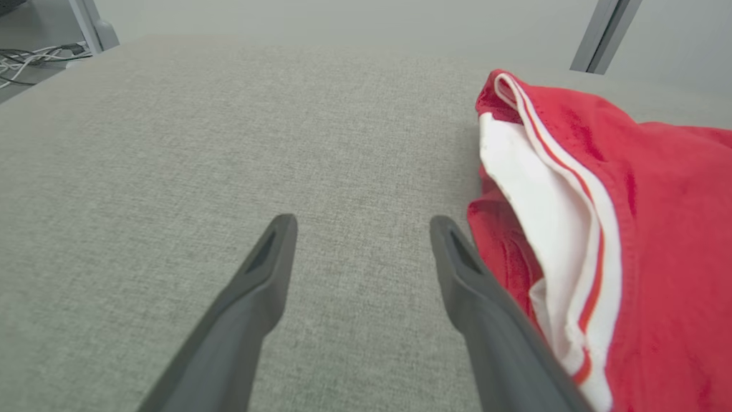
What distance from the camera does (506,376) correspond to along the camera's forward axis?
6.2cm

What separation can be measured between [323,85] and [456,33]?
434 millimetres

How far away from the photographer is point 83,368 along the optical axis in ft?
0.43

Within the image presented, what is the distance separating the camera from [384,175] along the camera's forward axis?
0.663ft

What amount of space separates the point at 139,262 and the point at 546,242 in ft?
0.58

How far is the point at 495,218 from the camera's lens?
0.18 m

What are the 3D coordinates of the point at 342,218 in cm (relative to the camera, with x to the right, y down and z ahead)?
(-1.2, 0.6, 17.9)

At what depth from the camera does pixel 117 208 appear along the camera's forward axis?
0.18 metres

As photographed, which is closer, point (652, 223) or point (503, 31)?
point (652, 223)

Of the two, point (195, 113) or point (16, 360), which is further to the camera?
point (195, 113)

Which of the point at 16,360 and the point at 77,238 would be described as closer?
the point at 16,360

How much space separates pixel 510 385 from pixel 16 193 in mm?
262

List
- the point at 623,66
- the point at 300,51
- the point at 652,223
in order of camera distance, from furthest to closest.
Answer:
the point at 623,66 > the point at 300,51 > the point at 652,223

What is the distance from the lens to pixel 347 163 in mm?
211

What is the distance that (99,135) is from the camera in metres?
0.23

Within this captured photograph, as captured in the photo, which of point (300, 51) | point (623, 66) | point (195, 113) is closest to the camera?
point (195, 113)

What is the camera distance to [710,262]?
14.2cm

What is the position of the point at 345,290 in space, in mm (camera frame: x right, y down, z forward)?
(-9, 36, 151)

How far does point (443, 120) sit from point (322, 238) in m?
0.13

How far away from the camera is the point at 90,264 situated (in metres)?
0.16

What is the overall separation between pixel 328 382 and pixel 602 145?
0.17m

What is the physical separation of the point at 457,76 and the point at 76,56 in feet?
4.26

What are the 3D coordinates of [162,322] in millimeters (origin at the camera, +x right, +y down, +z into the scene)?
(-82, 47, 142)
